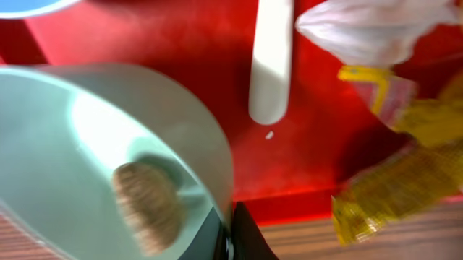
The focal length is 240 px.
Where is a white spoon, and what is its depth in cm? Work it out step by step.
Location: (271, 61)
Endpoints: (251, 60), (291, 63)
Apparent size = √((291 - 251)² + (63 - 60)²) = 40 px
Real size ≈ 2.0 cm
Distance = focal length · real size / apparent size = 240 · 2.0 / 40 = 12.0 cm
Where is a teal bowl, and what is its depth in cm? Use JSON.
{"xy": [87, 144], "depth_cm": 12.5}
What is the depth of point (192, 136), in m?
0.079
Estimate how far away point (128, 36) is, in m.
0.119
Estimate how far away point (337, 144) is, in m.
0.151
